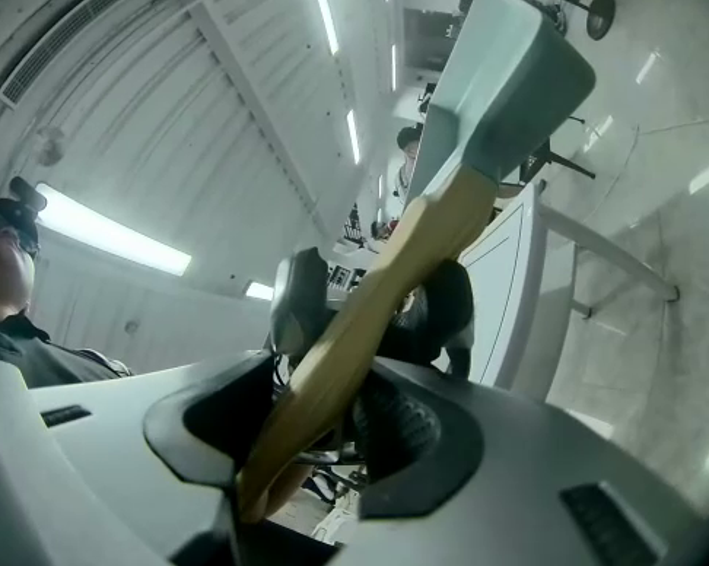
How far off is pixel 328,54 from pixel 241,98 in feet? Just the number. 6.1
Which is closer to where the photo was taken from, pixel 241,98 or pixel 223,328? pixel 241,98
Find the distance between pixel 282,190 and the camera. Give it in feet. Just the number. 9.5
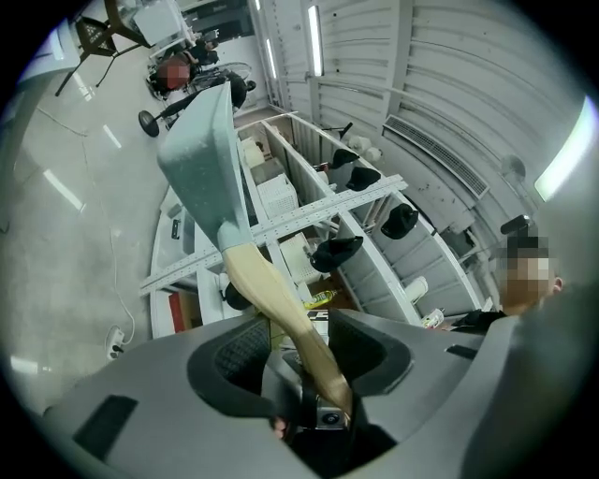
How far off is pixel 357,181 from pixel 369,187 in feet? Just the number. 0.3
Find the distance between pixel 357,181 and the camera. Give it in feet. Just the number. 2.6
